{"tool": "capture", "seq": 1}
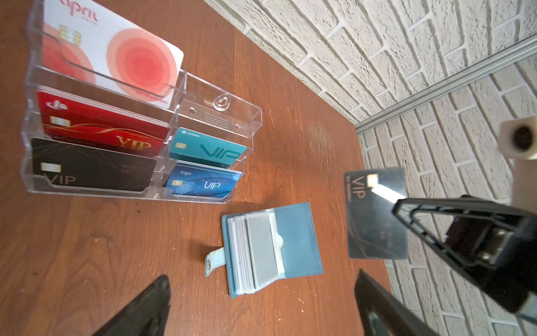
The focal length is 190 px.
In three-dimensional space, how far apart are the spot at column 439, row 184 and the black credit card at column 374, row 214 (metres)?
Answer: 0.609
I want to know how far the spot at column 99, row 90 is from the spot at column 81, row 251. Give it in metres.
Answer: 0.140
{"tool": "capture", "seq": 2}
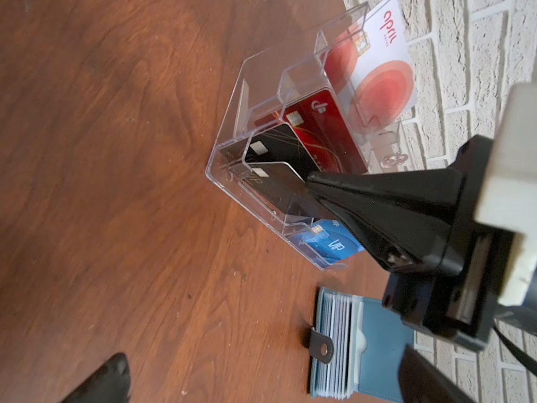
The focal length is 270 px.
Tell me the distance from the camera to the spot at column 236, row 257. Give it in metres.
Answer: 0.206
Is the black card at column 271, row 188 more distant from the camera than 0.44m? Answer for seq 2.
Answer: no
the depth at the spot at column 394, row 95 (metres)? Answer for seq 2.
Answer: 0.211
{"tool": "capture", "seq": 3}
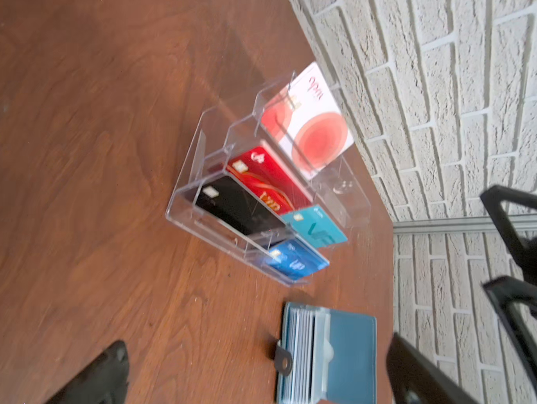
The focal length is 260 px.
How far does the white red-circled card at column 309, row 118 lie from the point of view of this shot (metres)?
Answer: 0.213
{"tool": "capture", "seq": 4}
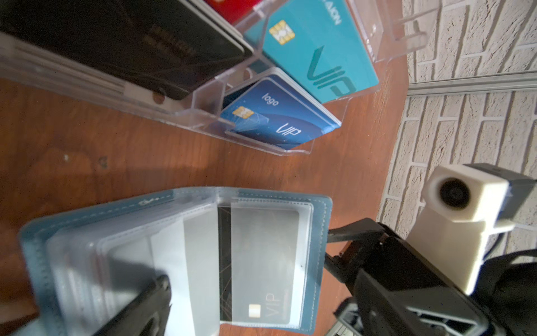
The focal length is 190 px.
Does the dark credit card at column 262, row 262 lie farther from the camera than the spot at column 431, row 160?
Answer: no
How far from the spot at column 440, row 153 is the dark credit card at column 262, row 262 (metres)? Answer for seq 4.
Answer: 0.759
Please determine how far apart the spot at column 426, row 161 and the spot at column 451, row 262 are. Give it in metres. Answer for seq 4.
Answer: 0.638
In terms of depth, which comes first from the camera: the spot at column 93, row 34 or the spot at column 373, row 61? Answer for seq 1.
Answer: spot at column 93, row 34
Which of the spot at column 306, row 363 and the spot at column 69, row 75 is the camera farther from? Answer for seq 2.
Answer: spot at column 306, row 363
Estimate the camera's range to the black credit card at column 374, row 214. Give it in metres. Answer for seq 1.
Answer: 0.182
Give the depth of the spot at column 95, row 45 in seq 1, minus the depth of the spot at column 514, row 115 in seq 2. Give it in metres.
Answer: 0.074
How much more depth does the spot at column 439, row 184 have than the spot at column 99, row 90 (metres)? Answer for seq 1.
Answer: 0.431
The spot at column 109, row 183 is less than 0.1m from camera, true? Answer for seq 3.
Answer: no
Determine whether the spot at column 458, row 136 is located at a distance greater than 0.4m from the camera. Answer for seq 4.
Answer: yes
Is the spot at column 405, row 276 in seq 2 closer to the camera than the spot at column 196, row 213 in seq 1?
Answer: yes
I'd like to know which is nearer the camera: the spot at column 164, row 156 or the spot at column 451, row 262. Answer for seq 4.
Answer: spot at column 164, row 156
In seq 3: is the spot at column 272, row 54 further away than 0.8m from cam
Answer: no
